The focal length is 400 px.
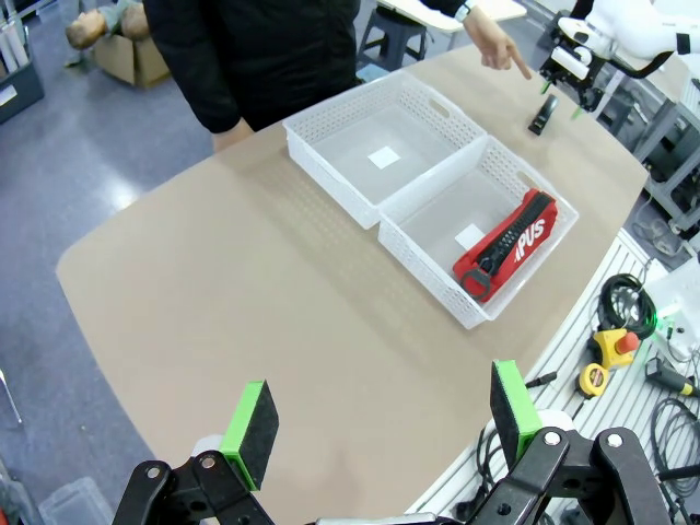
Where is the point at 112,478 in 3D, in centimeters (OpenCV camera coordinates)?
(-85.2, 74.0, 108.5)

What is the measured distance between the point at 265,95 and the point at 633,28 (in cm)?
73.8

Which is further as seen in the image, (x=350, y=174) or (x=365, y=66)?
(x=365, y=66)

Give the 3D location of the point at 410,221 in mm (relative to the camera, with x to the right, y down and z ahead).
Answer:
(92, -76, 622)

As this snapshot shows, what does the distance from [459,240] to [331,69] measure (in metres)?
0.473

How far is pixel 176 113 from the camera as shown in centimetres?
189.8

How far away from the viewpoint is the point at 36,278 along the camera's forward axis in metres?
1.372

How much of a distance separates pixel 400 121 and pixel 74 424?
1.480 metres

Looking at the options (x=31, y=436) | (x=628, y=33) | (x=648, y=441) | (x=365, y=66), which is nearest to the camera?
(x=628, y=33)

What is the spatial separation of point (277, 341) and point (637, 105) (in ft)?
11.695

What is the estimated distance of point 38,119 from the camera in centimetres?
179.8

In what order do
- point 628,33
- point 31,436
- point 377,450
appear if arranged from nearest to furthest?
point 377,450
point 628,33
point 31,436

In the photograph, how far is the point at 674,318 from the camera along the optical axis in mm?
697

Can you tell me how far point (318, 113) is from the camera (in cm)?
62.1

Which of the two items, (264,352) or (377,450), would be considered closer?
(377,450)

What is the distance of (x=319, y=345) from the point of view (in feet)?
1.682

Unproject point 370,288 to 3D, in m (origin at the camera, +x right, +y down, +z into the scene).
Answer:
(0.025, 0.027, 0.561)

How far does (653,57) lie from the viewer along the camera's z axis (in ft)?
1.642

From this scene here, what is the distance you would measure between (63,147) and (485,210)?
2.193 metres

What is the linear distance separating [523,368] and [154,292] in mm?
541

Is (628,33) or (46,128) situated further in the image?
(46,128)

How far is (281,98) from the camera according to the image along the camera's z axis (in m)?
0.780

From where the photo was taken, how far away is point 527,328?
56.8cm
